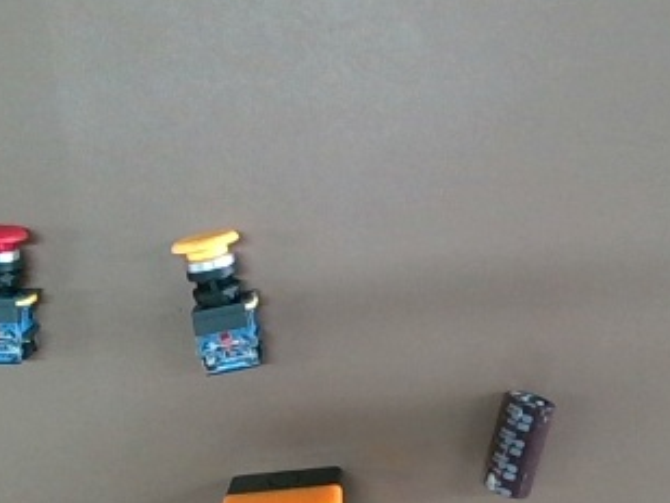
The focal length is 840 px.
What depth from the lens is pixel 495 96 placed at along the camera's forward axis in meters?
0.49

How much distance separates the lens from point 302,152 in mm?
501

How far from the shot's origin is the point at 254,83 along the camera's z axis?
0.50 metres

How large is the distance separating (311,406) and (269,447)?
38 millimetres

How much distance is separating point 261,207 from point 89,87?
4.60 inches

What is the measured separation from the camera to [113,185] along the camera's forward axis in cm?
50.7

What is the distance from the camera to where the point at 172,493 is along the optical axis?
1.747 ft

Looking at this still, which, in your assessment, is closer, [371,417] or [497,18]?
[497,18]

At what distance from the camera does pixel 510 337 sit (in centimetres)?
51.3

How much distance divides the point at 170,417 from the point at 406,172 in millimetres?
211

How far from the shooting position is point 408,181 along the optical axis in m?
0.50

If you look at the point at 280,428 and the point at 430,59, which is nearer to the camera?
the point at 430,59

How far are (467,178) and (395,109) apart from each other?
0.06 meters

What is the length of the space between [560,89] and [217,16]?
0.20 meters

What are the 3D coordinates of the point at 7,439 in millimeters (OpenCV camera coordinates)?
(-206, 118, 530)

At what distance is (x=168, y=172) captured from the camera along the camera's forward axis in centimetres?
50.5

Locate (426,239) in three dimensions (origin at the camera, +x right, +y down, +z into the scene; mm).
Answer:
(55, -7, 506)

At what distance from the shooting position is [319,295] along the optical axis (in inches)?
20.18

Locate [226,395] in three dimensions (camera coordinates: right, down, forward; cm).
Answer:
(-6.7, 9.0, 52.3)

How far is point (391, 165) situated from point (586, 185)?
117 mm
